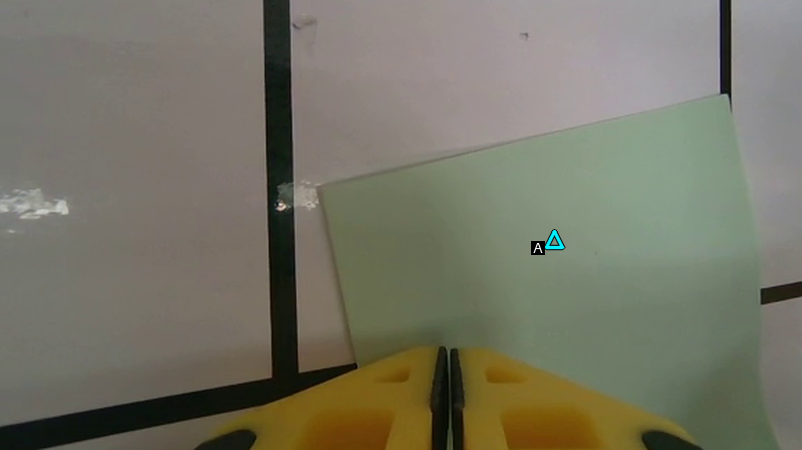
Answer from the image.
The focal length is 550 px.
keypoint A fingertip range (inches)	1.3
